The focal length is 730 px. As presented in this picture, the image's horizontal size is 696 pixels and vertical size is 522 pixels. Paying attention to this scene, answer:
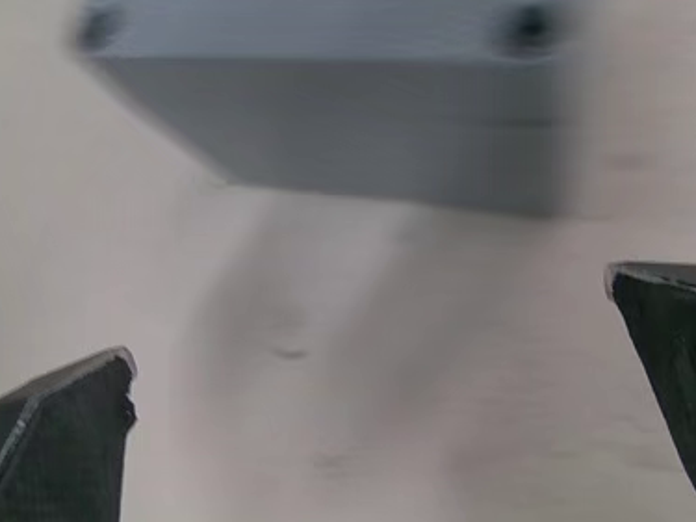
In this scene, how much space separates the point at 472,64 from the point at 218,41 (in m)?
0.035

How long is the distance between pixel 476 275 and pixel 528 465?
0.114 feet

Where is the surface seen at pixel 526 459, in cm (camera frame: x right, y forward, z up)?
(3.0, 12.1, -3.3)

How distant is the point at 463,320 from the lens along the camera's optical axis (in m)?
0.133

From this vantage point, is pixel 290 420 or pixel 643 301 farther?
pixel 290 420

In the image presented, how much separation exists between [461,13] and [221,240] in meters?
0.077

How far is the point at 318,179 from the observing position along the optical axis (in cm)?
13.9

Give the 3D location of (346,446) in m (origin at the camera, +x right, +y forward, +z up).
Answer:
(0.000, 0.132, -0.034)

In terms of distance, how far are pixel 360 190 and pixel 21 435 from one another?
0.083m

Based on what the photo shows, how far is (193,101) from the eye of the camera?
0.384 ft

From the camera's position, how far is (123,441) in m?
0.101

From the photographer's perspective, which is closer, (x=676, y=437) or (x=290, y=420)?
(x=676, y=437)

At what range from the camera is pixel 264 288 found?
5.72 inches

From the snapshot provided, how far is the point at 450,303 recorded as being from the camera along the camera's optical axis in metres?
0.135

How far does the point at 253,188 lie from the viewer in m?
0.152

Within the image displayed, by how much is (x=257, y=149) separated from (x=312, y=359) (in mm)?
41

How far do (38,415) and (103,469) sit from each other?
0.016m

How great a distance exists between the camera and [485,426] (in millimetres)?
125

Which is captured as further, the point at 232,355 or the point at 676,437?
the point at 232,355

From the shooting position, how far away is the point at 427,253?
139 mm

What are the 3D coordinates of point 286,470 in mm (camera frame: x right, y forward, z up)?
(-11, 133, -39)
